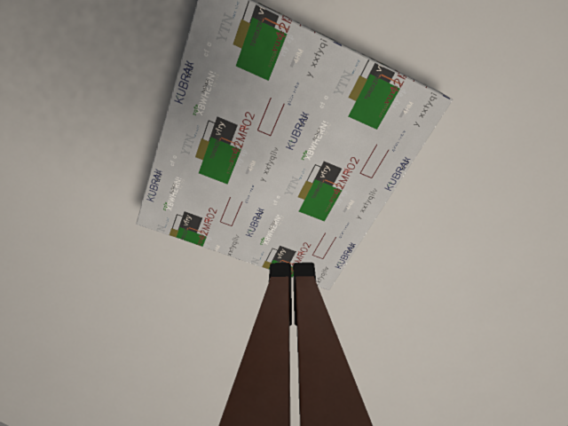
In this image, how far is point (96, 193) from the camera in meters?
0.32

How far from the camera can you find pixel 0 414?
1.544 ft

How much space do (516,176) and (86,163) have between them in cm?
34.9

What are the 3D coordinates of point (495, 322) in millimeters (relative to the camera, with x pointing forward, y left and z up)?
(387, -220, -114)

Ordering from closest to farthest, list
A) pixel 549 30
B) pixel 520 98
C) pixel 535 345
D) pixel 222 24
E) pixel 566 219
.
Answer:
pixel 222 24, pixel 549 30, pixel 520 98, pixel 566 219, pixel 535 345

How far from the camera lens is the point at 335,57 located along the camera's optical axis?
0.23 m

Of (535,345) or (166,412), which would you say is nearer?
(535,345)

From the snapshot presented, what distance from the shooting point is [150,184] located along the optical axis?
280 mm

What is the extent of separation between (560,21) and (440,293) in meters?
0.24

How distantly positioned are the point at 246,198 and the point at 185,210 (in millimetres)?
50

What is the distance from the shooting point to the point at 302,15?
0.25 m

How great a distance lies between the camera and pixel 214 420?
0.47 meters

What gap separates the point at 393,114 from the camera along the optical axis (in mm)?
253

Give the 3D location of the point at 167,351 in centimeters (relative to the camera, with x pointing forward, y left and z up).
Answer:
(41.2, 12.9, -15.3)

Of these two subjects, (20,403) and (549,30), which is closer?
(549,30)

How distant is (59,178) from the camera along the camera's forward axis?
308mm

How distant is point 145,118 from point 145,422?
40.0 centimetres
